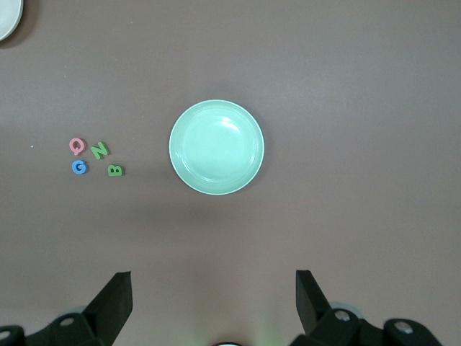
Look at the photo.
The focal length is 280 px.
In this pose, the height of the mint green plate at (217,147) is 2 cm.
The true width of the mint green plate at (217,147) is 20 cm.
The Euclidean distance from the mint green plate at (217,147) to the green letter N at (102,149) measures 25 cm.
